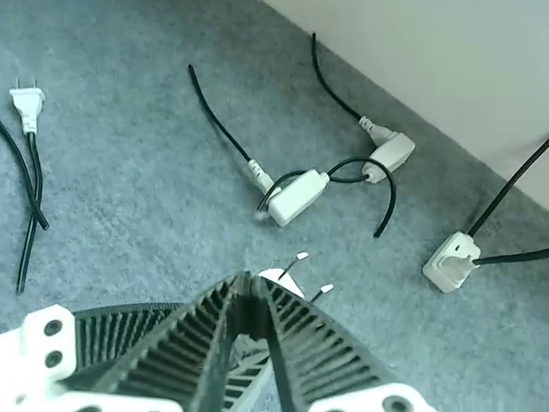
What is the distance between the spot at 355,39 and the spot at 163,153, measured point to point? In millimeters, please.
Answer:
226
What is the depth value of the spot at 236,313? In millimeters, please.
Answer:
115
Distance of the spot at 163,153 from the lens? In millimeters, please.
Answer:
330
